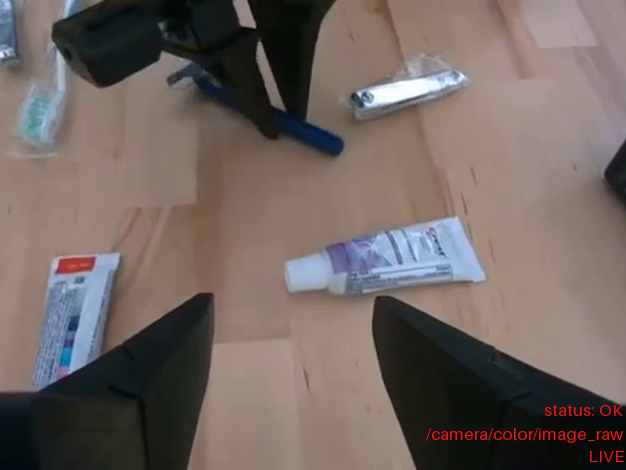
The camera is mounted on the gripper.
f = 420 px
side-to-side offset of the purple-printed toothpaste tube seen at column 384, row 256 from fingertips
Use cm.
Right 4.8 centimeters
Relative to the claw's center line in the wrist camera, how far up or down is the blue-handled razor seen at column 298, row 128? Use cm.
Up 2.8 centimeters
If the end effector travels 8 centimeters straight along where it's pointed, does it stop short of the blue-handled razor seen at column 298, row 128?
Yep
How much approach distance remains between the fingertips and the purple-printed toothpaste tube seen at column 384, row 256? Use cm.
About 9.1 centimeters
